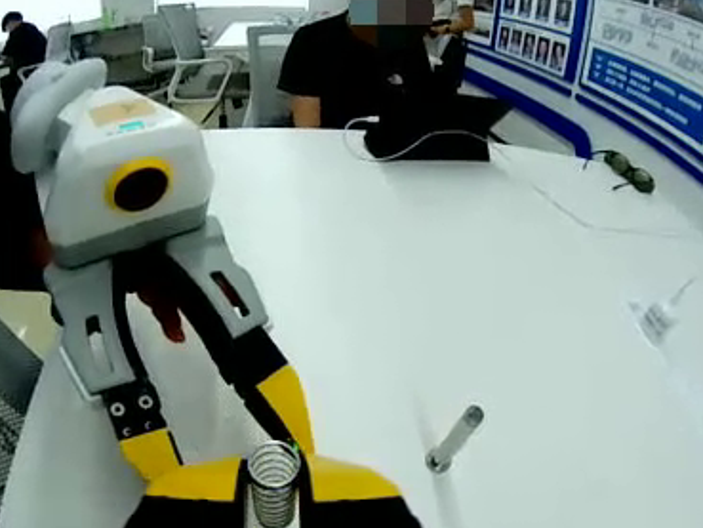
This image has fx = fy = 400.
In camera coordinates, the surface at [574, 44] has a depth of 221.8 cm.
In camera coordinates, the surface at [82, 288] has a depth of 14.3 cm.
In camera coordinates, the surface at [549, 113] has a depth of 267.1 cm.
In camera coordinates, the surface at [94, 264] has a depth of 15.0 cm.
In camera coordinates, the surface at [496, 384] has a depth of 28.7 cm.
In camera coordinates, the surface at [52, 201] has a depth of 11.6 cm.
